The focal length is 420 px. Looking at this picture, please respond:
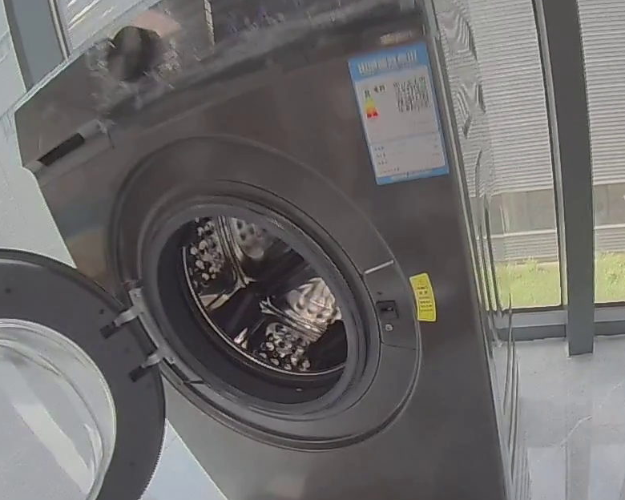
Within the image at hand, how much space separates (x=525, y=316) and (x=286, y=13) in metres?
0.973

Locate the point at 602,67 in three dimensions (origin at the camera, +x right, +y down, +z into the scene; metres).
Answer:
(0.597, -0.430, 0.738)

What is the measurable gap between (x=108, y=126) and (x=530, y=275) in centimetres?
97.0

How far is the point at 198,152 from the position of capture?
0.453 metres

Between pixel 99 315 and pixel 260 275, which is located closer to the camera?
pixel 99 315

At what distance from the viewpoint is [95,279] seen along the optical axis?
63.1 cm

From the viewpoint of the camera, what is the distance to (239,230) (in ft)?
2.860

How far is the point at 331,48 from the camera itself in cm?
34.4

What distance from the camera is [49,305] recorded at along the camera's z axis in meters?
0.531

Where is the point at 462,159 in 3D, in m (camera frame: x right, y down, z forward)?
(0.128, -0.083, 0.350)

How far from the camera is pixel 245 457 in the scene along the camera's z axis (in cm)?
68.2

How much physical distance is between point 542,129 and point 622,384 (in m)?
0.618

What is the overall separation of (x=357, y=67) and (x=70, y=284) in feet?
1.495

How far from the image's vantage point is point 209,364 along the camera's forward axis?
63.5cm

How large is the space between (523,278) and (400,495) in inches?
27.11

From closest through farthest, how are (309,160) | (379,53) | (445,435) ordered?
(379,53) < (309,160) < (445,435)

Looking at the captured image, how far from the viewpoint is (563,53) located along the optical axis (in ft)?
2.144

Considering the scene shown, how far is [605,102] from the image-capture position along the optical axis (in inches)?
29.96

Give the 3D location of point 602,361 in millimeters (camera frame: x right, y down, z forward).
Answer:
(688, 257, 811)

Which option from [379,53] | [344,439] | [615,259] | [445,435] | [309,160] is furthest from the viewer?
[615,259]

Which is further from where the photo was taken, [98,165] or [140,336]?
[140,336]

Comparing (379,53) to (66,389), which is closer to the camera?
(379,53)

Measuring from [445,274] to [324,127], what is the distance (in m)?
0.177
